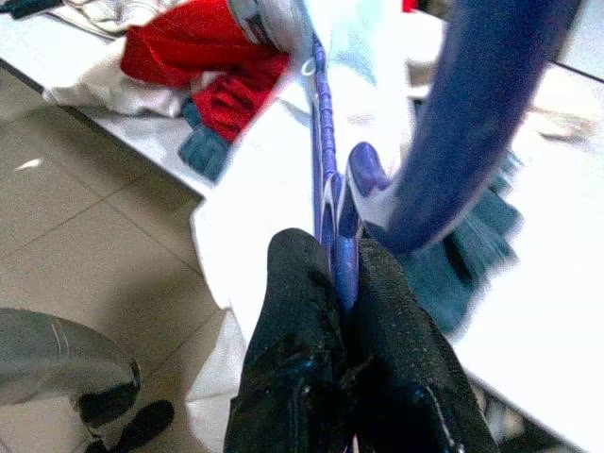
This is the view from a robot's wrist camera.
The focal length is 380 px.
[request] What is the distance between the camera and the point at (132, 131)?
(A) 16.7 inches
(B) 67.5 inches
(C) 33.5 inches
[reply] (A) 16.7 inches
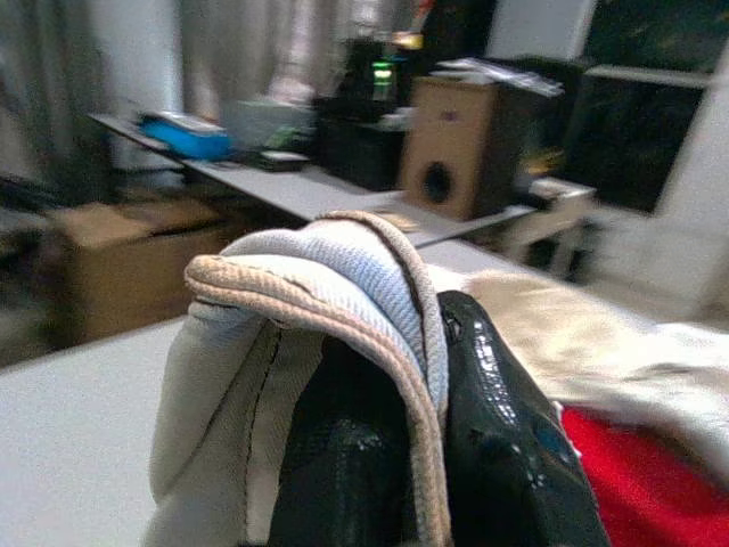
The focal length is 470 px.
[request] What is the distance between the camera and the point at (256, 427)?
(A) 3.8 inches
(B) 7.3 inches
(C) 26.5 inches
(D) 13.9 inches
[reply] (A) 3.8 inches
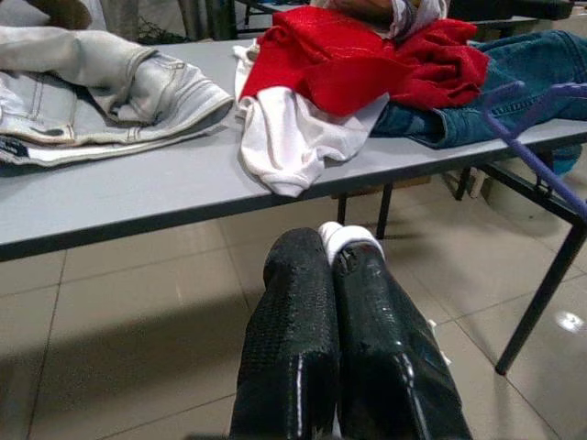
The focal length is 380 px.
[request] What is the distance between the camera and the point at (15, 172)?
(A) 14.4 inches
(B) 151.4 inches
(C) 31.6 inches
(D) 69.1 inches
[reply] (A) 14.4 inches
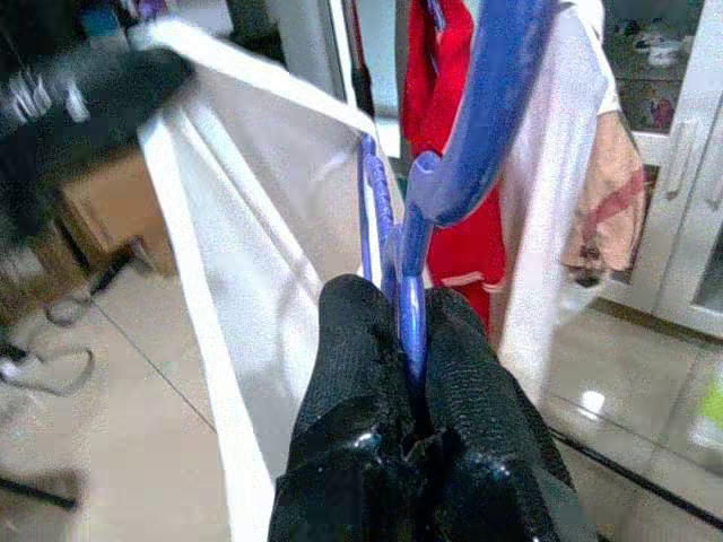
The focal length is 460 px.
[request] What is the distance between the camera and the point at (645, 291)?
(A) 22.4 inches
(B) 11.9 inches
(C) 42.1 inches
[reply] (C) 42.1 inches
